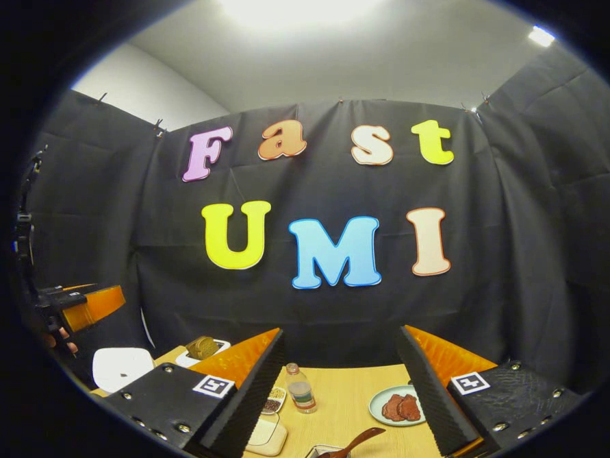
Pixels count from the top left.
Going straight from the bottle at [299, 388] to pixel [196, 151] covers 1160 mm.
The distance from pixel [228, 339] to pixel [272, 84] is 2543 mm.
The nearer to the camera, of the bottle at [299, 388] and pixel [272, 84], is the bottle at [299, 388].
In this image, the depth of pixel [228, 103] is roughly 2127 mm.
The estimated distance from pixel [228, 103] to pixel [229, 108] is 103 mm.
The camera is separated from pixel [228, 339] by 828 mm.
The depth of pixel [380, 389] is 475 mm.
From the viewpoint, pixel [229, 108] is farther than pixel [196, 151] by approximately 1270 mm.
